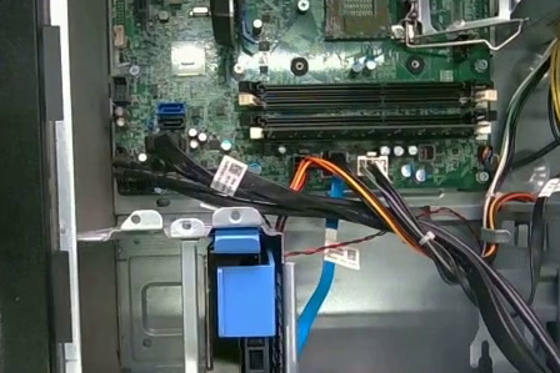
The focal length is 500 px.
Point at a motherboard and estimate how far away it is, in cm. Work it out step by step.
Position in the image: (260, 50)
Edge pixels: (111, 58), (489, 58)
Size in pixels = 489 − 111 = 378 px
True size ≈ 24.4 cm
Depth = focal length × true size / size in pixels = 500 × 24.4 / 378 = 32.3 cm
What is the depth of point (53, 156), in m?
0.168
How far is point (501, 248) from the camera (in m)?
0.299
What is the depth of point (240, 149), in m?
0.319
